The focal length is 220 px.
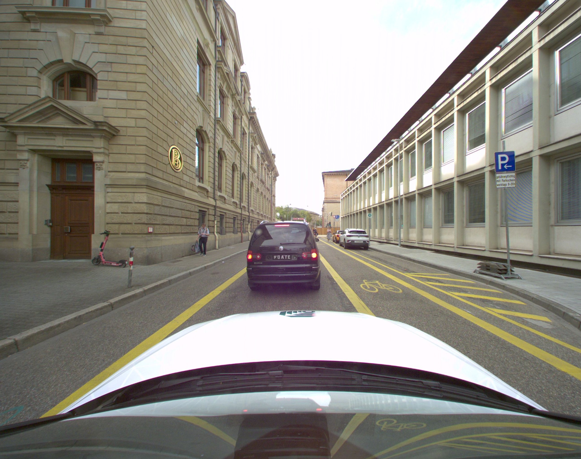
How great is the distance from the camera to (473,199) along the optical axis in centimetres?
1125

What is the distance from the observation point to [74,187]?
852 cm

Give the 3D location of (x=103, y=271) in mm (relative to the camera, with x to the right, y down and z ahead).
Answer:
(-6077, 1345, 6930)

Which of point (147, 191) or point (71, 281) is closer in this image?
point (71, 281)

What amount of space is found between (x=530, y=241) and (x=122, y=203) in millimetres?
15357

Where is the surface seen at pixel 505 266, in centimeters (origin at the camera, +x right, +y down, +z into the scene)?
(783, 140, 808)

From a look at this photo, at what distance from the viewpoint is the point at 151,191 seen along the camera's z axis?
8.62 metres

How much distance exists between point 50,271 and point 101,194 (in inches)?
117

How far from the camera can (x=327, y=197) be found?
2542 inches

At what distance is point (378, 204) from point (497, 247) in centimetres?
1398

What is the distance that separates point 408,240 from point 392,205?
4.43 metres

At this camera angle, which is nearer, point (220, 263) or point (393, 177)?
point (220, 263)

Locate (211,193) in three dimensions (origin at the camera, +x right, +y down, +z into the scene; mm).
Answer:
(-5659, -2304, 14854)

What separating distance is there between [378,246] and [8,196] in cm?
2016

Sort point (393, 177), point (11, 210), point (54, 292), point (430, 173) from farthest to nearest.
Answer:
point (393, 177) → point (430, 173) → point (11, 210) → point (54, 292)

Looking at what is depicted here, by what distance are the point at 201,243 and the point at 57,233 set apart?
532 cm

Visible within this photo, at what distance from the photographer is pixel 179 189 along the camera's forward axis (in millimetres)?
10614

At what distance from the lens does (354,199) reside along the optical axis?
34.8 m

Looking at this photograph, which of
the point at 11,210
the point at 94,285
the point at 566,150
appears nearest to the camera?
the point at 94,285

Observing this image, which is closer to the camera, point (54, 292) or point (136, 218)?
point (54, 292)

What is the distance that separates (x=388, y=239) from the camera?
2062 cm

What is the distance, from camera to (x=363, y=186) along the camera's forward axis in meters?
29.1

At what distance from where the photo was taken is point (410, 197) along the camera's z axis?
1711 centimetres
